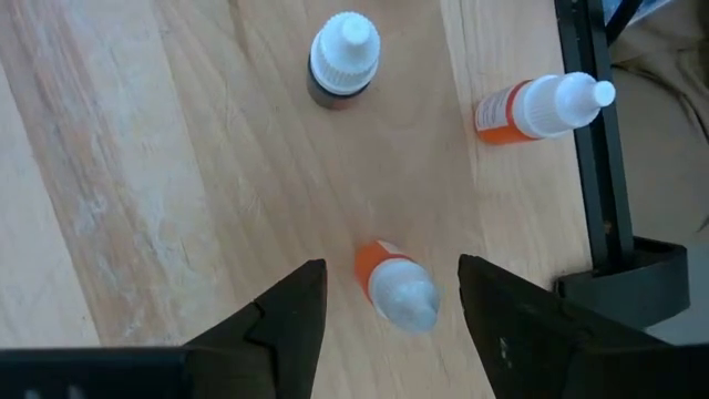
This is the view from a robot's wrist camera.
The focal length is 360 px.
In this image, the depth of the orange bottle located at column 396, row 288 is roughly 9 cm.
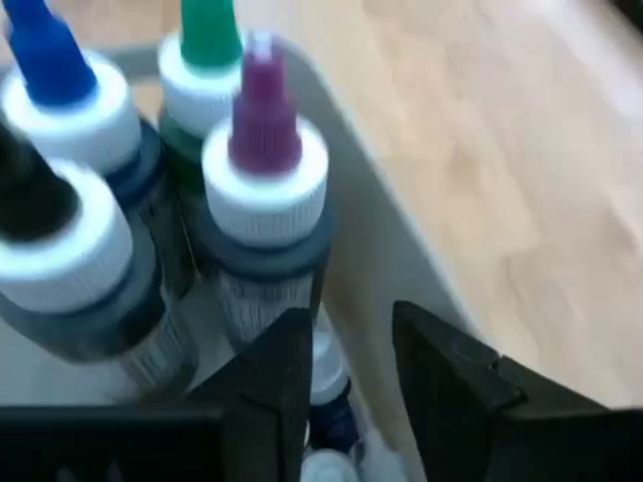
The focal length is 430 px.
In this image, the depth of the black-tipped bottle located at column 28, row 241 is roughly 8 cm.
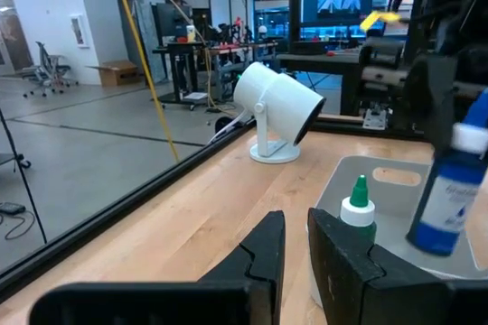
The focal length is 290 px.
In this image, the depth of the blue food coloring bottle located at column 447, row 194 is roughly 20 cm.
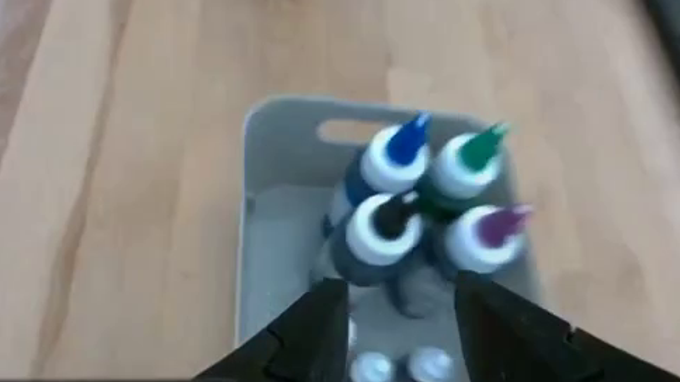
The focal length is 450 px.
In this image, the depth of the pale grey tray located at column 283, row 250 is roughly 27 cm.
